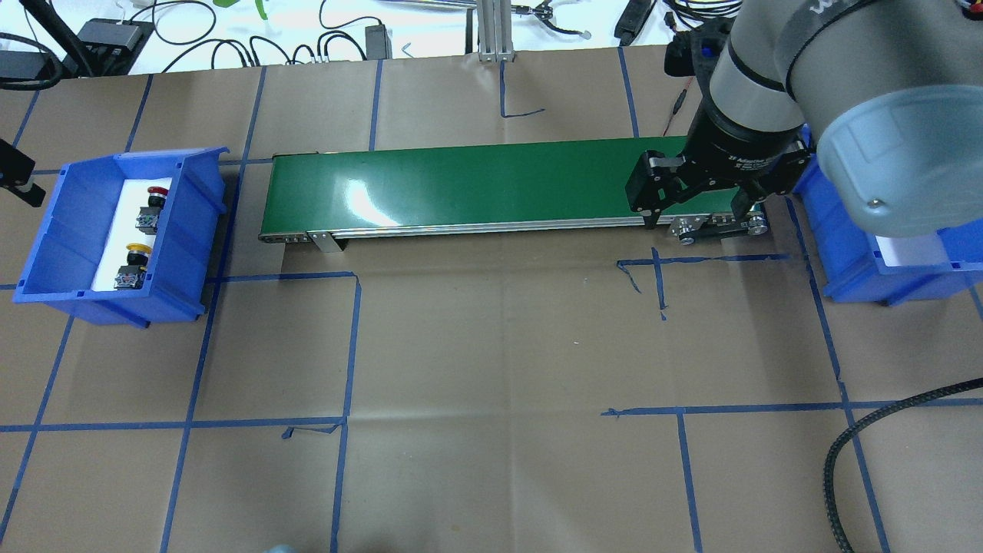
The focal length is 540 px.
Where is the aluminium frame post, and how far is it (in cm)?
(494, 28), 99.5 cm
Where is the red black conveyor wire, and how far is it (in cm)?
(676, 107), 99.6 cm
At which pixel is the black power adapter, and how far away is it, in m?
(378, 44), 1.208 m
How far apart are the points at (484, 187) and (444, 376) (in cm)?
30.9
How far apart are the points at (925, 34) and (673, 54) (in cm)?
22.5
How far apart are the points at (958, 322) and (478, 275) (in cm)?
73.2
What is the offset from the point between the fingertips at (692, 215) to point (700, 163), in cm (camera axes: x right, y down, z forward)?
-3.6, -2.9, -11.4
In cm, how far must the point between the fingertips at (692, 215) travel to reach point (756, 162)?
14.5
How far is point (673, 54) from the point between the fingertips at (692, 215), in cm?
17.0
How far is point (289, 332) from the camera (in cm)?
85.9
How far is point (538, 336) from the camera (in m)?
0.83
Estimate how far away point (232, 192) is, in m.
0.98
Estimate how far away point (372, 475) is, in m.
0.76
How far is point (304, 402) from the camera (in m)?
0.81
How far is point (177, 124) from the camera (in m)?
1.05
